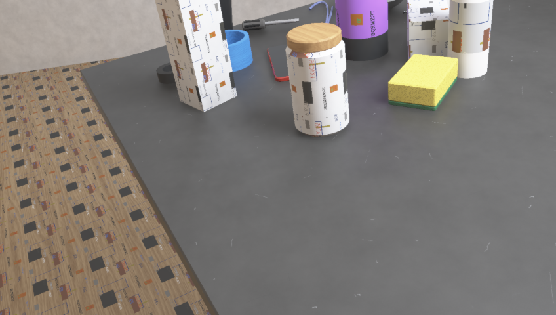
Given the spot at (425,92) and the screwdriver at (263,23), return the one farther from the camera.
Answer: The screwdriver at (263,23).
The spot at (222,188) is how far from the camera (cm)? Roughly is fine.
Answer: The camera is 64 cm from the spot at (222,188).
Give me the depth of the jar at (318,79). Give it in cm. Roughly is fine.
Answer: Close to 66 cm.
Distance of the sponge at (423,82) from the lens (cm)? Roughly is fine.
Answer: It's roughly 73 cm from the lens.
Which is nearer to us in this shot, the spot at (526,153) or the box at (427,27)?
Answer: The spot at (526,153), it seems.
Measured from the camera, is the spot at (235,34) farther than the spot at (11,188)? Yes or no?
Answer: No.
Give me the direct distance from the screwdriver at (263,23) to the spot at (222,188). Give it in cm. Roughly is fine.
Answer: Best guess: 57 cm.
